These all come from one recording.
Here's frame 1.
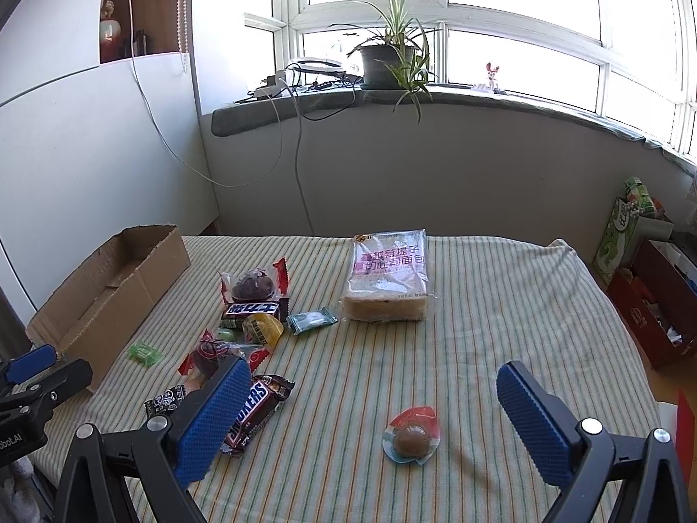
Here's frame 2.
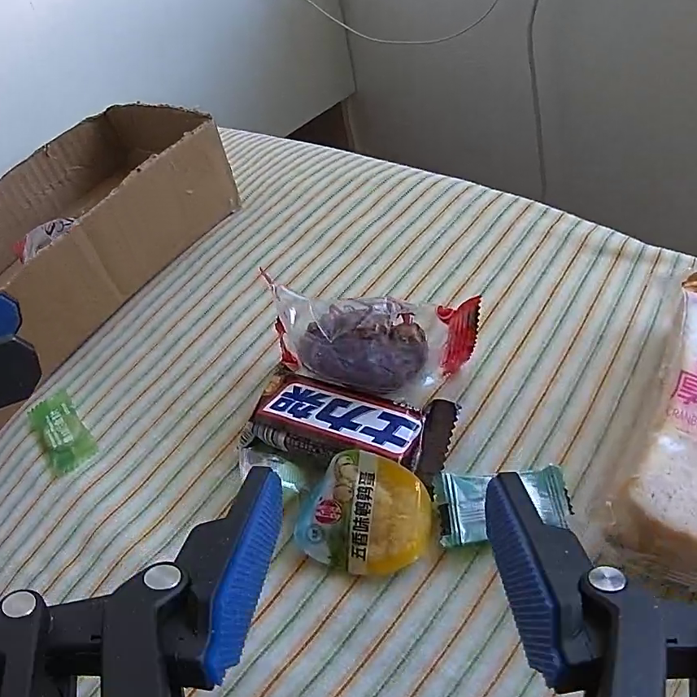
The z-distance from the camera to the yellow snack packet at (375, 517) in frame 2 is 153 millimeters.
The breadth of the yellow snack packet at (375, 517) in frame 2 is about 42 millimeters.
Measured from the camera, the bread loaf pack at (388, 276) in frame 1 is 293 millimeters away.
